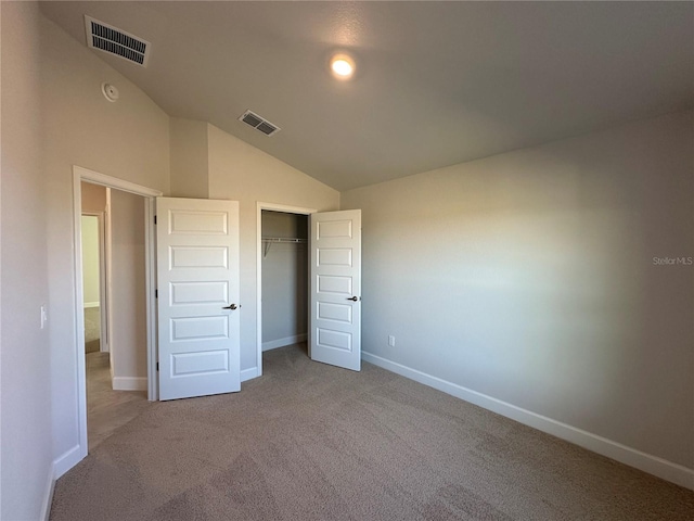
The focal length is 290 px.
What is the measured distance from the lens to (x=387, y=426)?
2.56 metres

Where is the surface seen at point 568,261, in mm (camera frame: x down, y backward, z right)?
(4, -2344, 1784)

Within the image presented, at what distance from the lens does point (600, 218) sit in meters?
2.20

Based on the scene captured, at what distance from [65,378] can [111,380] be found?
1564 mm

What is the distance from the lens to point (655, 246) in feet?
6.51

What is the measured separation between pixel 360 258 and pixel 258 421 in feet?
6.81

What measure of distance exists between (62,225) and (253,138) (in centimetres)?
193

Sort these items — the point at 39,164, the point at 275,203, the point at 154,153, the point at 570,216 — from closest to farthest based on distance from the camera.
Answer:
the point at 39,164 → the point at 570,216 → the point at 154,153 → the point at 275,203

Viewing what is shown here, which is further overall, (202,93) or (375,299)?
(375,299)

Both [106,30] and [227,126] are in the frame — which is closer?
[106,30]

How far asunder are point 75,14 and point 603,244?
3997 millimetres

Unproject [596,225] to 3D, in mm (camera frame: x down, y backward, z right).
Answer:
(-267, -2211, 1897)

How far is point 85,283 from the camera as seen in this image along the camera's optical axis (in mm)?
7059

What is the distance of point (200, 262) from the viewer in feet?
10.0

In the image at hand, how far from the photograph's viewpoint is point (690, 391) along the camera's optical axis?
6.18ft

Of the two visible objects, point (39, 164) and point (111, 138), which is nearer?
point (39, 164)

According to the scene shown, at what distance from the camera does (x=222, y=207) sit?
3.11 metres

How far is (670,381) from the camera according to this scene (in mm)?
1950

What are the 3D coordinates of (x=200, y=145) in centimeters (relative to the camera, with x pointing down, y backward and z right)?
(-124, -315, -159)

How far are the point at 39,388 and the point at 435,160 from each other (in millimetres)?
3490

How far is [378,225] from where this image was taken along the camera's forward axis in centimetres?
386

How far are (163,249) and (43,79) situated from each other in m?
1.48

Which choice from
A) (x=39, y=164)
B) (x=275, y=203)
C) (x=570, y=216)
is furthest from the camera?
(x=275, y=203)
